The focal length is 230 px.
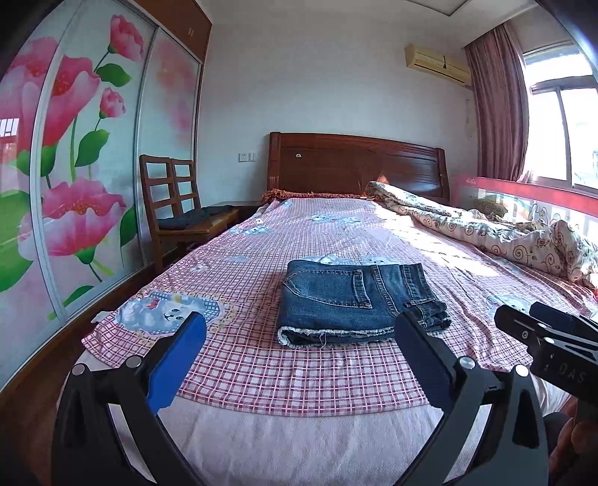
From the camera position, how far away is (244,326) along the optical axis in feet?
0.973

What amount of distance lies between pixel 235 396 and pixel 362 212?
4.024 feet

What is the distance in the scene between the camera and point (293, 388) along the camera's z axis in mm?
207

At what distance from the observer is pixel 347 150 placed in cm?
190.2

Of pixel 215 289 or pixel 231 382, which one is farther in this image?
pixel 215 289

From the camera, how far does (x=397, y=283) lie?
1.207ft

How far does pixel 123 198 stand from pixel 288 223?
109.9 cm

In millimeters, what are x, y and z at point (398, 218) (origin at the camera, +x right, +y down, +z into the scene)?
(529, -173, 1141)

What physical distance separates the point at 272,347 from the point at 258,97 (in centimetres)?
225.2

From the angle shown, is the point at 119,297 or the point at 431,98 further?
the point at 431,98

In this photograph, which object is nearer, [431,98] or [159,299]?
[159,299]

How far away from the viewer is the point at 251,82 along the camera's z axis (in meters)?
1.776

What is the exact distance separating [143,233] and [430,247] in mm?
1668

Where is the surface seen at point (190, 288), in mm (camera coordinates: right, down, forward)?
(-206, 71, 398)

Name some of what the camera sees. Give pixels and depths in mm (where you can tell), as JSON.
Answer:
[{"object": "pink checked bedspread", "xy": [261, 269], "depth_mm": 502}, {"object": "rumpled floral quilt", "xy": [486, 232], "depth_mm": 682}, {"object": "red guard rail", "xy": [523, 187]}, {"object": "wooden chair", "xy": [175, 209], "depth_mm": 1339}, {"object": "flowered wardrobe door", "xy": [74, 168]}, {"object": "wooden headboard", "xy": [355, 165], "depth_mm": 1918}]

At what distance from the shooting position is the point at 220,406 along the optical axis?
176 millimetres

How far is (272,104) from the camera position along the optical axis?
1.848 meters

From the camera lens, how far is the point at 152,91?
1116 millimetres
